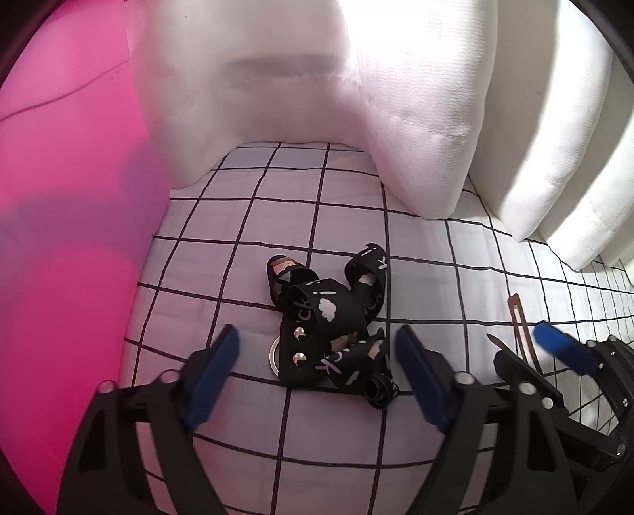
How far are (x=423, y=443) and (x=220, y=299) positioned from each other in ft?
0.44

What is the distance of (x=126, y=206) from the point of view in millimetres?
110

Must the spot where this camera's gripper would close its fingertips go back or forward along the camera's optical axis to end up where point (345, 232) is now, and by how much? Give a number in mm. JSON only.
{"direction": "forward", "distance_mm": 22}

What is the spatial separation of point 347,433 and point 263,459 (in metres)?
0.04

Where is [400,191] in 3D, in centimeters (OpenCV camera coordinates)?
(5.7, -5.1, 15.8)

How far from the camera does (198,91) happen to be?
0.447 feet

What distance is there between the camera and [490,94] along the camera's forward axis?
0.12 meters

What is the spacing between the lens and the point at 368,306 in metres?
0.11

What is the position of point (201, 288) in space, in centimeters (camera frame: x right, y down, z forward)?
(-6.9, 1.4, 13.2)

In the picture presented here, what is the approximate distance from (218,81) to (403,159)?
6.43 inches

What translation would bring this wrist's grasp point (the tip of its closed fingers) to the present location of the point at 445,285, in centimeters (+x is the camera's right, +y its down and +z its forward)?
(7.7, -2.2, 0.3)

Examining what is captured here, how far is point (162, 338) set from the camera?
11.6 centimetres

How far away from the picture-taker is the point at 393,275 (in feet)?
0.45

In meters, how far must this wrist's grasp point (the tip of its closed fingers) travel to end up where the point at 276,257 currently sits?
0.04

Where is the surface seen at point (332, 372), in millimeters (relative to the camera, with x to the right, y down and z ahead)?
(6, 42, 90)

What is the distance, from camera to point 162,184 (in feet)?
0.50

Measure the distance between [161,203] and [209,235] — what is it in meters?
0.05

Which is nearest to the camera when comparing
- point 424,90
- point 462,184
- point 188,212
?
point 424,90

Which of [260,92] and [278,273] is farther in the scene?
[260,92]

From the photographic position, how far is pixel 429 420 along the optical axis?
0.07m

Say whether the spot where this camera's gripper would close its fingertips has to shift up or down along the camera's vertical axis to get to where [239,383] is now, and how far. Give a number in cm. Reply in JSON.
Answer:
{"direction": "down", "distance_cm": 2.4}

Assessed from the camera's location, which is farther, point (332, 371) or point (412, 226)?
point (412, 226)

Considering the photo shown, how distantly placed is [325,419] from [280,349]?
4.1 cm

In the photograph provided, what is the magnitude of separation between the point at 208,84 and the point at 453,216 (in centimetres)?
22.0

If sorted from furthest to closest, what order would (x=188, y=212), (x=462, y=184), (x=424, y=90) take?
(x=188, y=212), (x=462, y=184), (x=424, y=90)

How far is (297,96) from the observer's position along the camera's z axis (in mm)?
172

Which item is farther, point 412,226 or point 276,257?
point 412,226
